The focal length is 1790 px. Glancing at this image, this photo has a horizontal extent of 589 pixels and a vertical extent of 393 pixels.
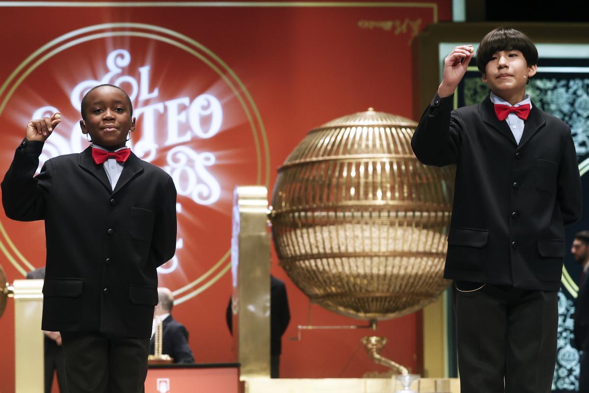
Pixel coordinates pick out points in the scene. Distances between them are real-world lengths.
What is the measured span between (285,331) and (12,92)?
2874 millimetres

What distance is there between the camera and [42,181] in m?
5.17

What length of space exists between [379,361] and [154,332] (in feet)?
8.58

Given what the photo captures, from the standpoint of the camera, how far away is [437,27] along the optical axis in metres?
14.1

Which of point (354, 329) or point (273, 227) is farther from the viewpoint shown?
point (354, 329)

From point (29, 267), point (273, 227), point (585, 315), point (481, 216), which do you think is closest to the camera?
point (481, 216)

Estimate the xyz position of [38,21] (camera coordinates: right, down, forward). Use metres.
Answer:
(-2.04, -1.39, 14.30)

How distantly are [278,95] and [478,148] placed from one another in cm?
952

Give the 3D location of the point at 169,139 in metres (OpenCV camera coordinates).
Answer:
(-1.00, -0.45, 14.27)

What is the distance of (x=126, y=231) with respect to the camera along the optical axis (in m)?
5.07

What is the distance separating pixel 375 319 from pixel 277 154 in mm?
5826

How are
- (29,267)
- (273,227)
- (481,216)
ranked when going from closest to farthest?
(481,216) → (273,227) → (29,267)

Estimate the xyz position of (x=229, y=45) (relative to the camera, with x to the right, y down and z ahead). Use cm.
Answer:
(-52, -122, 1450)

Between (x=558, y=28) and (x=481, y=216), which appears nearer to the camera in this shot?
(x=481, y=216)

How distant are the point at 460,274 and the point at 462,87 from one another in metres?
9.18

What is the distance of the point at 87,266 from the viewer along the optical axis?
16.4 feet

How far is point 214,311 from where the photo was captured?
14242mm

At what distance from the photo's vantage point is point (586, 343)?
11312 millimetres

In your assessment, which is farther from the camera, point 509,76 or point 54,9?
point 54,9

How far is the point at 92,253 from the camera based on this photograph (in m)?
5.02

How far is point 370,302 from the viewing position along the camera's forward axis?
8430mm

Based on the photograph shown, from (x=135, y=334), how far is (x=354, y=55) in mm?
9879

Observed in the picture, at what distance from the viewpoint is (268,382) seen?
771 centimetres
